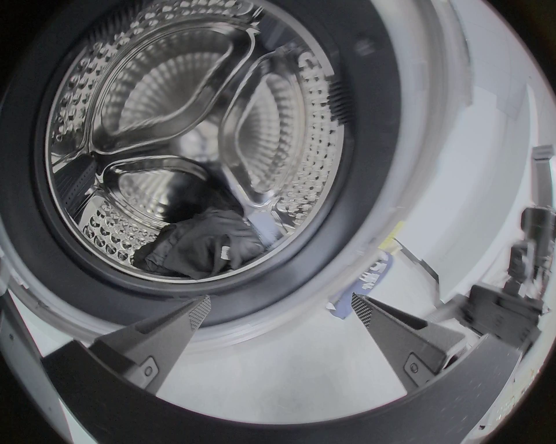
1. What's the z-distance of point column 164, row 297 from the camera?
approx. 15.0 cm
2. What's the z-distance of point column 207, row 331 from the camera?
approx. 14.1 cm
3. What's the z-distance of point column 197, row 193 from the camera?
approx. 34.2 cm
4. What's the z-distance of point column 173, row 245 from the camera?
approx. 23.2 cm
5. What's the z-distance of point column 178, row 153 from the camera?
approx. 25.6 cm
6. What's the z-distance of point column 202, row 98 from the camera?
approx. 20.4 cm
